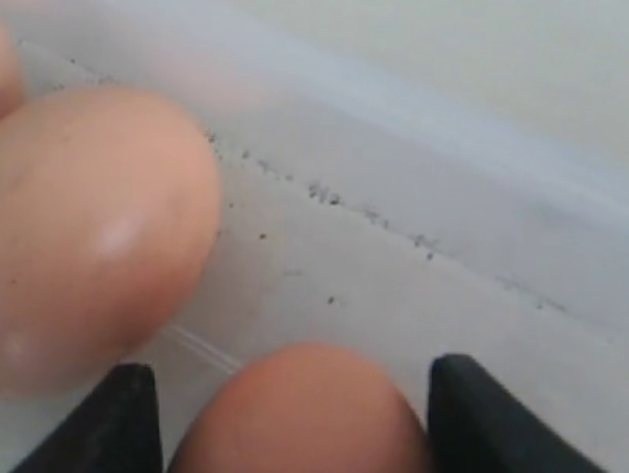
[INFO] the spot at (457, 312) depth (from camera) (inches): 6
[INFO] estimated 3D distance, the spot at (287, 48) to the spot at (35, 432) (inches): 4
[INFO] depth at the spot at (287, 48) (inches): 6
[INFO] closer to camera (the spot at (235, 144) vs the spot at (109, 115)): spot at (109, 115)
